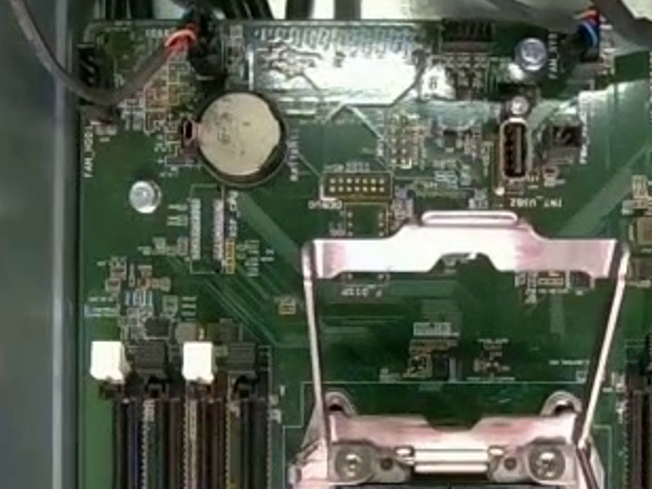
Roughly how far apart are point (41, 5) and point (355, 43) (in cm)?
7.2

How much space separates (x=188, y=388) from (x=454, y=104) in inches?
3.70

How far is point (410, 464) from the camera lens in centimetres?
19.1

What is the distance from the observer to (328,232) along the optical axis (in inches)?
8.18

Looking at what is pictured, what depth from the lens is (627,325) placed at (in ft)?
0.65

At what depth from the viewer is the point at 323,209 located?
0.21m

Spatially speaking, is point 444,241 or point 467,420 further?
point 467,420

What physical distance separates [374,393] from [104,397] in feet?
0.21

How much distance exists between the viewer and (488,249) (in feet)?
0.50

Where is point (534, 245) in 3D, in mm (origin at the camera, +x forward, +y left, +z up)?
(152, -38, 0)

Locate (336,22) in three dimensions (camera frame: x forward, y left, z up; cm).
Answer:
(21.5, -0.3, 5.4)

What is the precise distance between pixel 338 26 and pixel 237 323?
0.08 m

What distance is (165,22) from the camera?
0.22 m

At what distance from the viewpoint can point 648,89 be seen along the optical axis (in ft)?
0.68

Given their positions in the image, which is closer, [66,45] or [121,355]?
[121,355]

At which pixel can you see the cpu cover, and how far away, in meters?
(467, 243), 0.153 meters

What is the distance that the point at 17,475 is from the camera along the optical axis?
0.590ft
